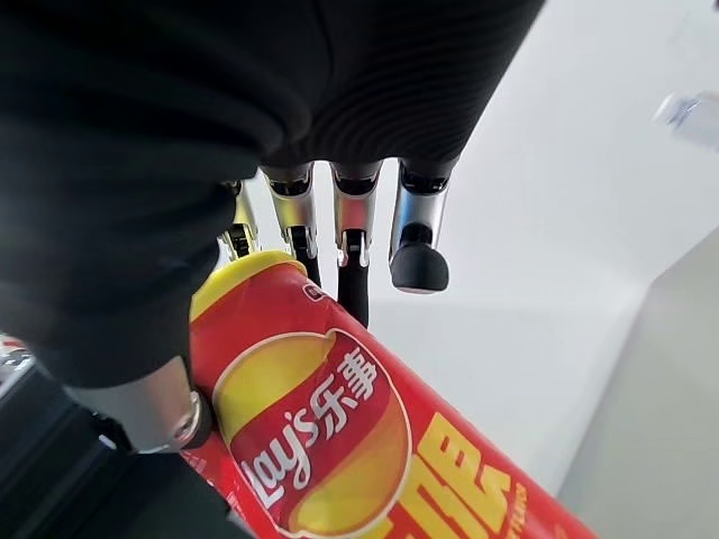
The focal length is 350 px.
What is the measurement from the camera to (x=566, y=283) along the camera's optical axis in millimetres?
635

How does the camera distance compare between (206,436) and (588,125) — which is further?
(588,125)

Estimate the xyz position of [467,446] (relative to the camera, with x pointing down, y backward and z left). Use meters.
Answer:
(0.043, -0.095, -0.033)

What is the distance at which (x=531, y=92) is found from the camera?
0.557m

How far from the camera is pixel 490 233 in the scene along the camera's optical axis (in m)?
0.614

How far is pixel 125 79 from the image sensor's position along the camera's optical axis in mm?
40

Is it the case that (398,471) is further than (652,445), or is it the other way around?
(652,445)

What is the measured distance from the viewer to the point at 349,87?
0.062 meters

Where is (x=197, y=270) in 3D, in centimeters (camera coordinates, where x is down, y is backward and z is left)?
(-0.3, -6.1, 2.5)

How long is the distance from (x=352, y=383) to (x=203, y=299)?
0.170ft

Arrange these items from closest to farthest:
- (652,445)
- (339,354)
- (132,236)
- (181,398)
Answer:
(132,236)
(181,398)
(339,354)
(652,445)

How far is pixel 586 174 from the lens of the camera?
0.586 meters

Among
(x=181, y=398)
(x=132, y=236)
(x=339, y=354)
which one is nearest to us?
(x=132, y=236)

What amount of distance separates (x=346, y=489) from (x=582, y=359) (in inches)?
28.42

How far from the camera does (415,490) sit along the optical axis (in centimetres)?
8.7

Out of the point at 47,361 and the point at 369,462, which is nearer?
the point at 47,361

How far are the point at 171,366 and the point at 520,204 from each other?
0.648 meters

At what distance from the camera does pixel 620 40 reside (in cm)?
52.7

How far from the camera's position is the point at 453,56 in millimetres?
60

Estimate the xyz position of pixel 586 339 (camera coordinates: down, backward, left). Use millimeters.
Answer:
(97, -653, -449)

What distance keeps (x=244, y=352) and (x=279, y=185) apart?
62 millimetres

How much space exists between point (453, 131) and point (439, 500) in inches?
3.43

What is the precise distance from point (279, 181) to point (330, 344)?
0.061 meters
